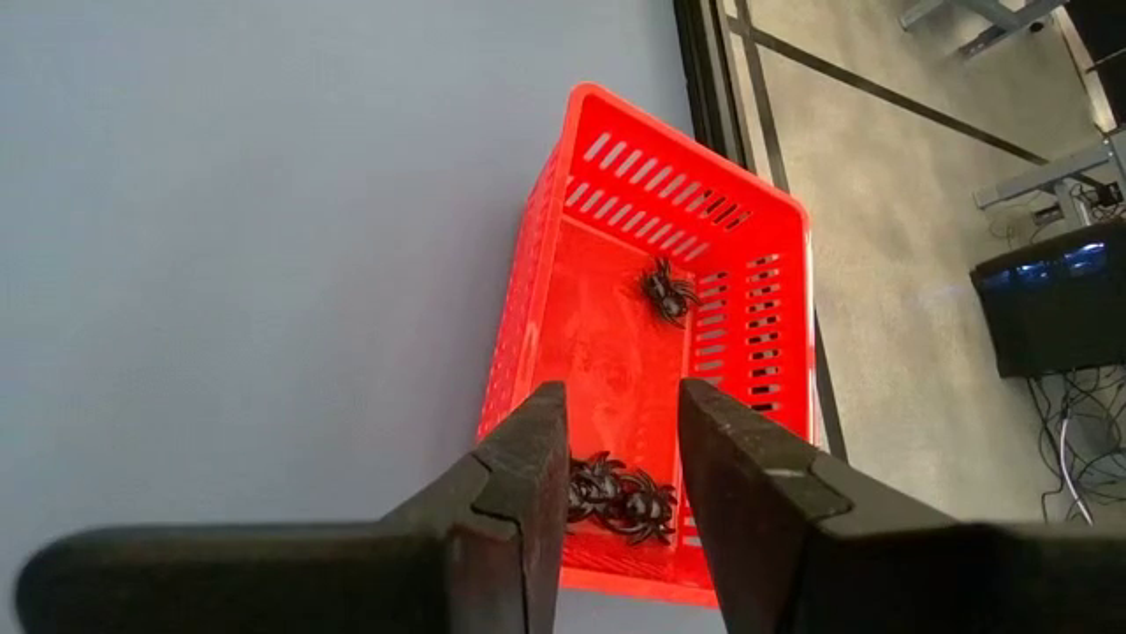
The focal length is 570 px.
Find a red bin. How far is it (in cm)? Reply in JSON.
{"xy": [581, 265], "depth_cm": 23.8}
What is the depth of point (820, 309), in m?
1.640
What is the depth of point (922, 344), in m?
1.867
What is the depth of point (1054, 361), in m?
2.017
